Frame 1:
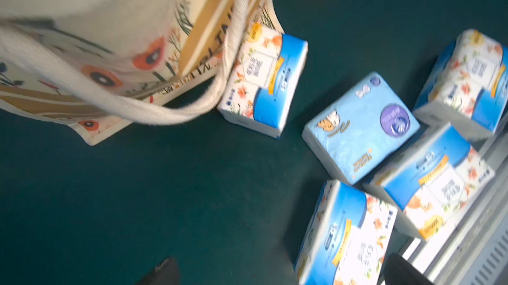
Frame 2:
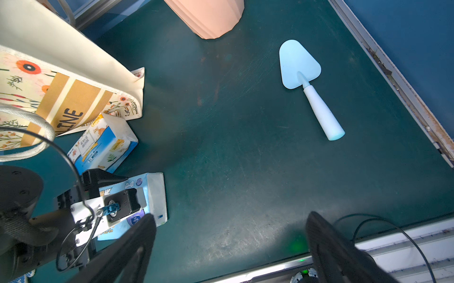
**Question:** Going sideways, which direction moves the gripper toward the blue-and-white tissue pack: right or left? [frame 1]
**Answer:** right

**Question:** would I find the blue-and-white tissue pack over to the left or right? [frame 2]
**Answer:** left

